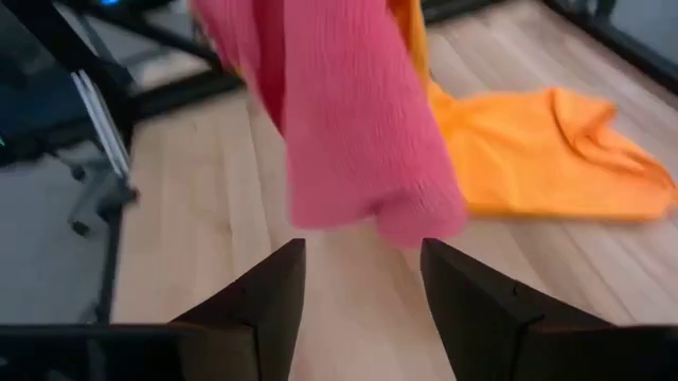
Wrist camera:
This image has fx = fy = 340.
Measured along the approach axis, the fingertips are short of the orange towel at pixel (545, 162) by 11.1 in.
